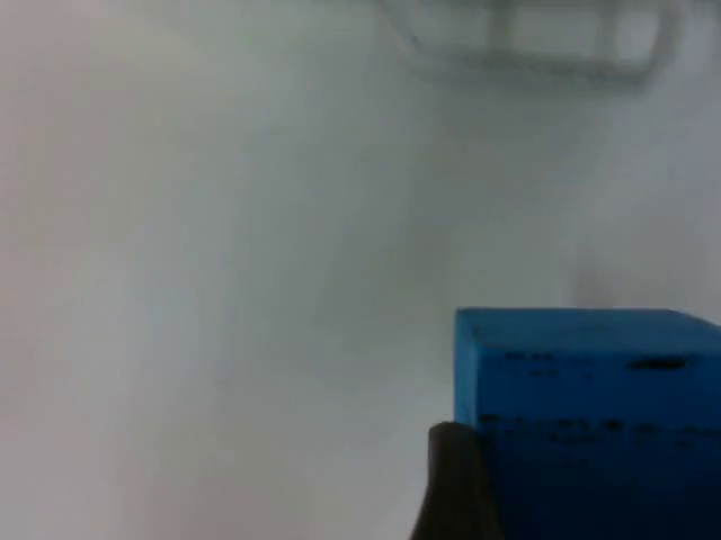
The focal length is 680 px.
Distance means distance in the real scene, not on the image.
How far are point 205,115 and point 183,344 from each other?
0.246ft

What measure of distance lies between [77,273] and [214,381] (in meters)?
0.058

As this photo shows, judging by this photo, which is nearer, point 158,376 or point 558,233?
point 558,233

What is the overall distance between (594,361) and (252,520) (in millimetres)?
154

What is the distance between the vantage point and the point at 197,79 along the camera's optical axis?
0.216m

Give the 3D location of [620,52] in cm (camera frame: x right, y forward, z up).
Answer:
(7.5, 19.8, 6.8)

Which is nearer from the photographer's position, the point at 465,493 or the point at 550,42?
the point at 465,493

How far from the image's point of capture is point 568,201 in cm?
20.6

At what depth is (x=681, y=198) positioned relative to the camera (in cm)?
20.1

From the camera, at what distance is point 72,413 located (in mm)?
237

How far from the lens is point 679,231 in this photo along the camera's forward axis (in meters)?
0.202

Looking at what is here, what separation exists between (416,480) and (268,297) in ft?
0.250

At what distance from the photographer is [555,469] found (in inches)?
4.40

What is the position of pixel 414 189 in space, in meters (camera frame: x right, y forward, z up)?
(0.017, 0.212, 0.031)

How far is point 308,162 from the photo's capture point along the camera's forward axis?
0.215 m

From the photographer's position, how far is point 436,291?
8.45 inches

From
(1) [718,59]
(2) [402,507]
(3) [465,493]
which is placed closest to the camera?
(3) [465,493]

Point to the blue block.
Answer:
[587,394]
